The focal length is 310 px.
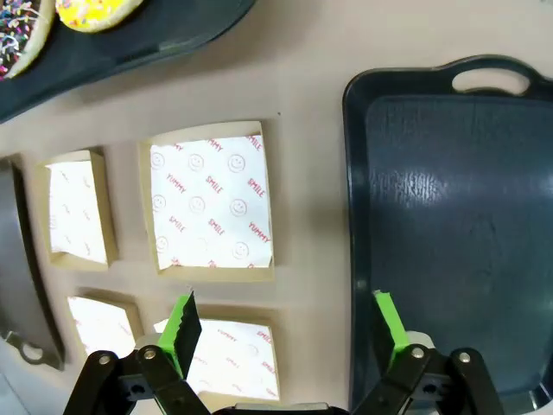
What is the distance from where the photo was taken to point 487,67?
0.677 ft

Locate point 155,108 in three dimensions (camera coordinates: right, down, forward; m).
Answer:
(-0.132, -0.116, 0.310)

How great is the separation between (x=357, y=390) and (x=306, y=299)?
0.400ft

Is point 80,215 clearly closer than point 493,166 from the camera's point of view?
No

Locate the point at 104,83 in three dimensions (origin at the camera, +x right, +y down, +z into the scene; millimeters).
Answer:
(-212, -161, 320)

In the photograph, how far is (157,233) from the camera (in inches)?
13.30

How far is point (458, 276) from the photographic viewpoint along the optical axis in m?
0.267

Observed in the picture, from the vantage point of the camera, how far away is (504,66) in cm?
19.7

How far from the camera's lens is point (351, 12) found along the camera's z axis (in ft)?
0.814

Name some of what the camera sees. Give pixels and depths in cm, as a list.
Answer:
- black tray (458, 216): 25.8 cm
- paper-lined boxes (211, 200): 31.5 cm

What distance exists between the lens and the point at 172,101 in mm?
304

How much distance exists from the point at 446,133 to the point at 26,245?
0.587 meters

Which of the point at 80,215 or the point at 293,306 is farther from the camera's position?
the point at 80,215

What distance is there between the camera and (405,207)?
0.881 feet

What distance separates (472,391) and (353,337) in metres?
0.211

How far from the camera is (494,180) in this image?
243 millimetres

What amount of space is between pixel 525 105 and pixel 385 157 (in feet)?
0.521

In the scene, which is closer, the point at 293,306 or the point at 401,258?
the point at 401,258
